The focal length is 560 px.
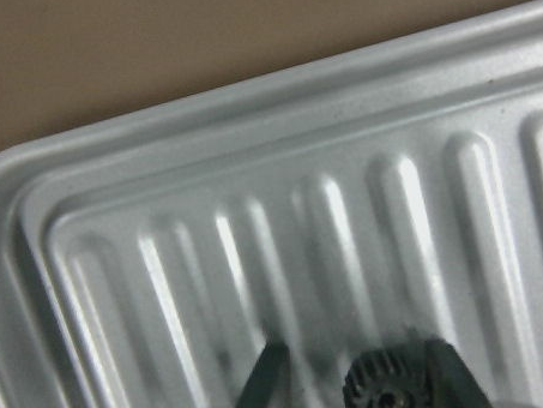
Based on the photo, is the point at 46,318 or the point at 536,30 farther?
the point at 46,318

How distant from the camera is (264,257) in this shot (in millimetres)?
148

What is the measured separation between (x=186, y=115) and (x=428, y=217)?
6.7 centimetres

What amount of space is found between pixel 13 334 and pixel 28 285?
0.013 meters

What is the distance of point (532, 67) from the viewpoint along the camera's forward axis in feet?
0.441

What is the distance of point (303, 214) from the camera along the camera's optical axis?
145mm

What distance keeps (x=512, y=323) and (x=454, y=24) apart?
80 mm

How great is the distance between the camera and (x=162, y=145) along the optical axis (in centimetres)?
14.3

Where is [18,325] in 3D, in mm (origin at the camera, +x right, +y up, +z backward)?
(-65, -31, -150)

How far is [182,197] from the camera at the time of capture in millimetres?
146

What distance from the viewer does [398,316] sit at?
0.488 feet

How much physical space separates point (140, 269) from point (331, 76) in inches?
2.77

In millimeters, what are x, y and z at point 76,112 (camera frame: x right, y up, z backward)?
(-50, 23, -145)

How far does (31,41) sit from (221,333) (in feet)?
0.291

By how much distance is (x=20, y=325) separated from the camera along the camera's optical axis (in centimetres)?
15.0

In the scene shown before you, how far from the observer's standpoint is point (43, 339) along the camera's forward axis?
153 millimetres

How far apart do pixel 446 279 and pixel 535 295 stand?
2.4 cm

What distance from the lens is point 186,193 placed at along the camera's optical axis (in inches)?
5.73

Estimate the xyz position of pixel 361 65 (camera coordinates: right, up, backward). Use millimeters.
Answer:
(21, 33, -130)
